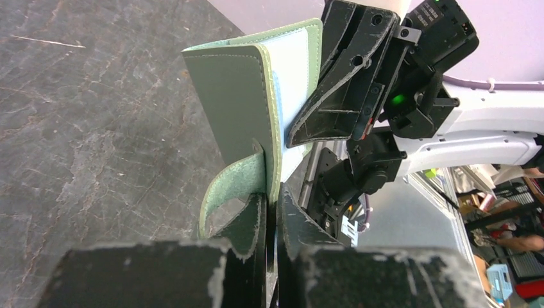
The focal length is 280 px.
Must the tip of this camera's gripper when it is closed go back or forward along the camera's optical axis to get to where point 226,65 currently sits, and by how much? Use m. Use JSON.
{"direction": "back", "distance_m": 0.022}

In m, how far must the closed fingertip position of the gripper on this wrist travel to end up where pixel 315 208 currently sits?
0.32

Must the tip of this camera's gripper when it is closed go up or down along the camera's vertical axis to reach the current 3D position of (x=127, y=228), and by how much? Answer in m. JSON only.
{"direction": "down", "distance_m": 0.055}

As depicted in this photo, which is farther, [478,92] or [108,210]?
[478,92]

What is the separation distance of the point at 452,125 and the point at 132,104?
40.7 cm

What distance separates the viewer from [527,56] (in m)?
0.59

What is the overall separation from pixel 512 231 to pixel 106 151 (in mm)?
3899

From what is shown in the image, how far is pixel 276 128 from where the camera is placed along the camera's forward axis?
12.1cm

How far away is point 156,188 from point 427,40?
1.052 ft

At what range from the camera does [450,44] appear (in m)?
0.26

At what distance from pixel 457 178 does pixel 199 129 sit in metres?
1.24

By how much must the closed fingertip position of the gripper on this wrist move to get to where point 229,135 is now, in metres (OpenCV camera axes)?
(-0.024, -0.029, 0.006)

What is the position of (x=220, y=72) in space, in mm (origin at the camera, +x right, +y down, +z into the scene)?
(-27, -39, 132)

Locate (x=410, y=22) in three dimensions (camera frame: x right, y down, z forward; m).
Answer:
(0.128, -0.126, 0.262)

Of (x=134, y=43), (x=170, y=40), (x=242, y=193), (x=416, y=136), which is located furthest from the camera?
(x=170, y=40)

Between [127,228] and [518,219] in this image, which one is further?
[518,219]

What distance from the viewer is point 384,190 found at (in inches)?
25.62

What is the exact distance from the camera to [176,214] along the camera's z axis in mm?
314

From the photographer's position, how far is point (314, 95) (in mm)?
192

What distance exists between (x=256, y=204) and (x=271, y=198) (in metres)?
0.01

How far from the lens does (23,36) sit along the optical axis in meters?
0.31

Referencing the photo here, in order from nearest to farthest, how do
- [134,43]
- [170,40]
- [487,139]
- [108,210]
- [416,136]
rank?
[108,210] < [416,136] < [487,139] < [134,43] < [170,40]

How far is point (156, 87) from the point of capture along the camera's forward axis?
39.2cm

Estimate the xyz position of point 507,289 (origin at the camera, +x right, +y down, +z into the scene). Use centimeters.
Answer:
(175.4, 102.6, 209.0)

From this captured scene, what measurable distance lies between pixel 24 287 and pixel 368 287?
28.4 cm

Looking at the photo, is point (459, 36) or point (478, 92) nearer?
point (459, 36)

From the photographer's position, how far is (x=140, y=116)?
13.83 inches
